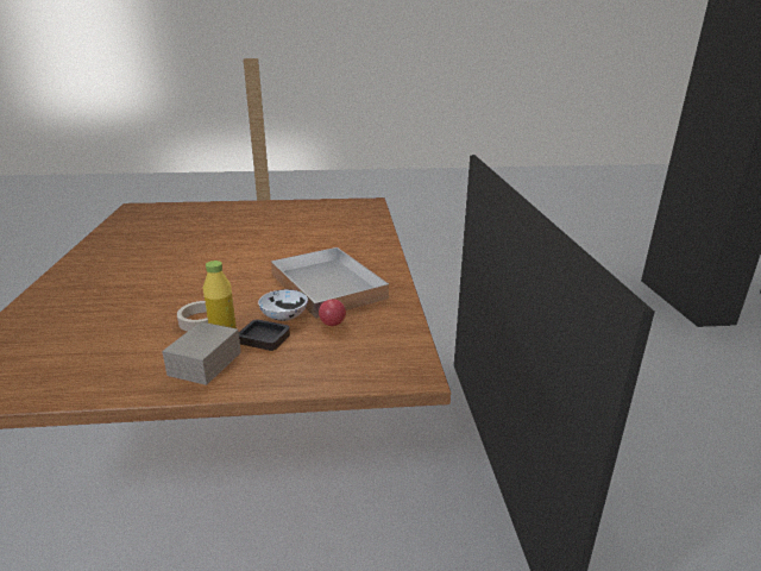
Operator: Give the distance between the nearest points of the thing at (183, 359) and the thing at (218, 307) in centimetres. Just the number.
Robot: 2
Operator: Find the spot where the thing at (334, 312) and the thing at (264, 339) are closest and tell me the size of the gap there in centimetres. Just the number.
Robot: 7
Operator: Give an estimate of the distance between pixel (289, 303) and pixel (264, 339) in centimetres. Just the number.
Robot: 16
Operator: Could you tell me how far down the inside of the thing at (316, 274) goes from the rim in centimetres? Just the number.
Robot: 3
